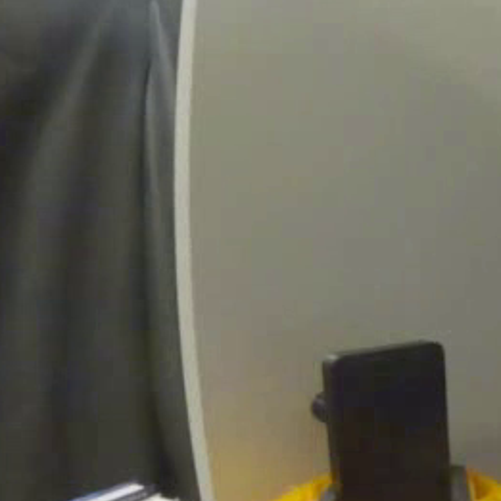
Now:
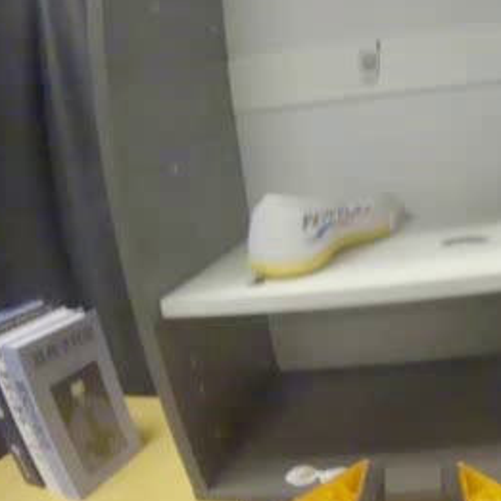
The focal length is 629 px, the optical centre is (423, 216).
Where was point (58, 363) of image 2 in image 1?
out of view
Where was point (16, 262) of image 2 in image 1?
[106, 424]
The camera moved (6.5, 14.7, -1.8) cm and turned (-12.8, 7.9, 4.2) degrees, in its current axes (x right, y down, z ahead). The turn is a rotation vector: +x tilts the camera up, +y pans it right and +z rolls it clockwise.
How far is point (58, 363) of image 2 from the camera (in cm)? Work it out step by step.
In image 1: out of view, so can't triangulate
Estimated depth ~ 65.1 cm
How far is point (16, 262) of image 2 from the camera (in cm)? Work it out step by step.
In image 1: (106, 424)
Lens distortion: too large to triangulate
Estimated depth ~ 89.8 cm
